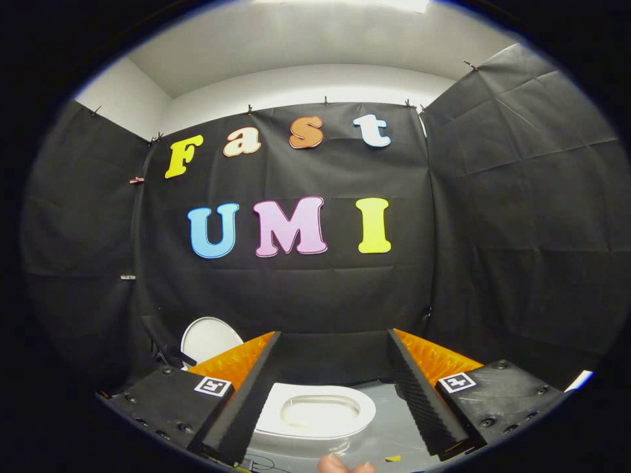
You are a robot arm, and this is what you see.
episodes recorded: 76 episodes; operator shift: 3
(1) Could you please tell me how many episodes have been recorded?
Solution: 76 episodes
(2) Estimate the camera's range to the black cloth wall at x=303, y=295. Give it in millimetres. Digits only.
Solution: 1030
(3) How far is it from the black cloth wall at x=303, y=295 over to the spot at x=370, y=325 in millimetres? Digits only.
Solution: 399
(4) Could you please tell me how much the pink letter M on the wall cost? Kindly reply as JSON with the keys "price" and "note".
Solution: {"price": null, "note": "The price can't be told from the photo."}
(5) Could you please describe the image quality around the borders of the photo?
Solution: The wide-angle view looks curved, and the borders fade into black.
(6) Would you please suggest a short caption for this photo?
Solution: Gripper facing colourful letters on black cloth
